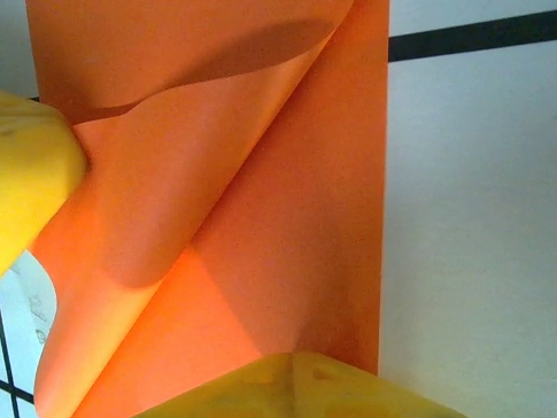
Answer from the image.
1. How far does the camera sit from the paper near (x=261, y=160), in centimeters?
8.8
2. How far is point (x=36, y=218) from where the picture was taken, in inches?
3.9
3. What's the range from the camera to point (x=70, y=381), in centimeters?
11.7
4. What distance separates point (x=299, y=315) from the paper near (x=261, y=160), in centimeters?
3.2
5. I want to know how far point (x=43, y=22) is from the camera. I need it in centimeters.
11.9
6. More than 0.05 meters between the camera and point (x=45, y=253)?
Yes.
